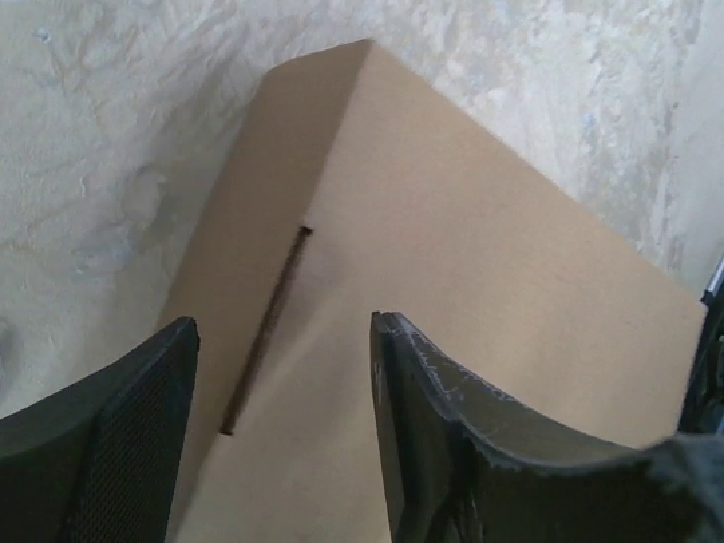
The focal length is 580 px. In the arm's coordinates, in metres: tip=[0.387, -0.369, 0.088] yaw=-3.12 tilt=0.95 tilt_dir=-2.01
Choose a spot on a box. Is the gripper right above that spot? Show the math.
Box: pixel (448, 241)
Spot straight below the gripper: (273, 315)
Offset right in the image ≈ 0.065 m
Offset up in the image ≈ 0.019 m
Image right, in the arm's axes = (cos(yaw), sin(yaw)) = (cos(-3.12), sin(-3.12)) = (-1.000, -0.022)
Image up, in the arm's axes = (-sin(yaw), cos(yaw)) = (0.022, -1.000)
Move = offset right × image right + offset up × image up = 0.065 × (-1.000, -0.022) + 0.019 × (0.022, -1.000) = (-0.065, -0.020) m
Goal = tip + move = (0.387, -0.369) + (-0.065, -0.020) = (0.322, -0.389) m
Distance to move = √((-0.065)² + (-0.020)²) = 0.068 m
Lined up (within 0.02 m)? 0.068 ≥ 0.02, so no
